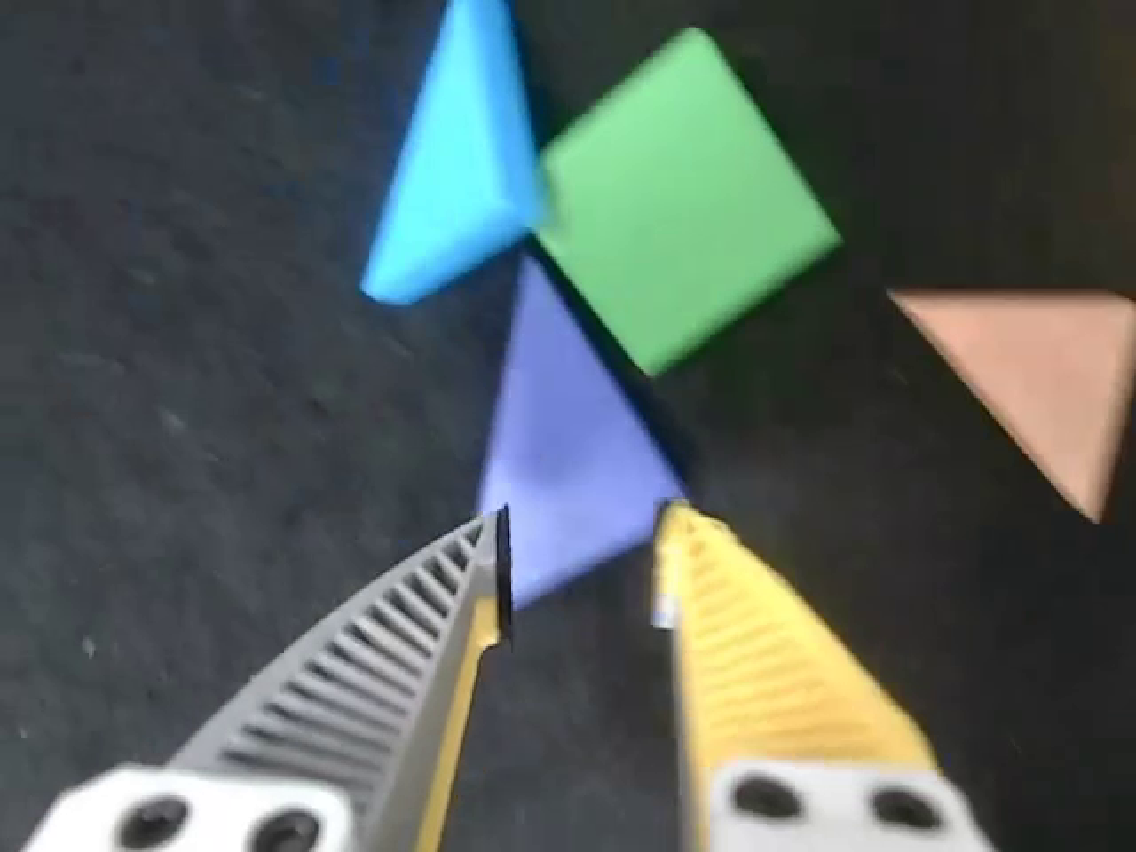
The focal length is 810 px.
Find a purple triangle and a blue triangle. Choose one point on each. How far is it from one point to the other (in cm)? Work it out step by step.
Purple triangle: at (568, 444), depth ≈ 13.3 cm
Blue triangle: at (453, 162), depth ≈ 11.4 cm
Difference in the image plane ≈ 4.4 cm
Depth difference = 13.3 − 11.4 = 1.9 cm
Distance = √(difference in the image plane² + depth difference²) = √(4.4² + 1.9²) = 4.8 cm
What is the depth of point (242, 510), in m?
0.151
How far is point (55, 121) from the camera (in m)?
0.129
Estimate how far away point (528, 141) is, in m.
0.118
